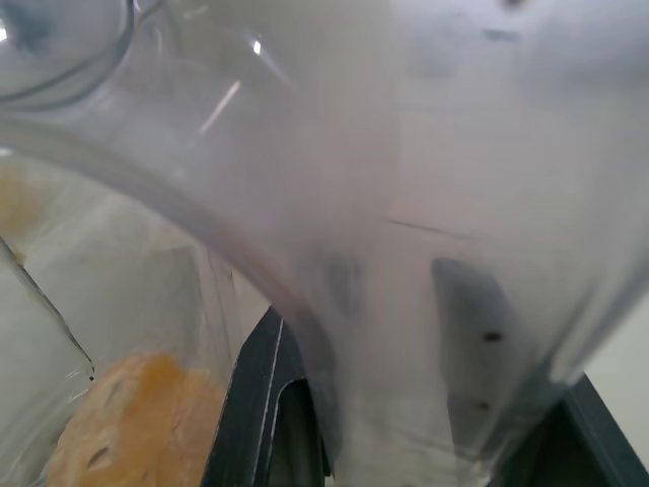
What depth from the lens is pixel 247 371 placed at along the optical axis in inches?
2.49

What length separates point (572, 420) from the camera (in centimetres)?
6.3

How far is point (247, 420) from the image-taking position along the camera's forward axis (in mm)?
58

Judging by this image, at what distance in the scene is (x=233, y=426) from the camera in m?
0.056

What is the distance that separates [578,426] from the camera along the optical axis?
2.43 inches

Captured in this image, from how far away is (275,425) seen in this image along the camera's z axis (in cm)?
5.9

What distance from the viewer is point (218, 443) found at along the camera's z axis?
0.056 meters

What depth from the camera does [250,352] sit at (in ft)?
0.224
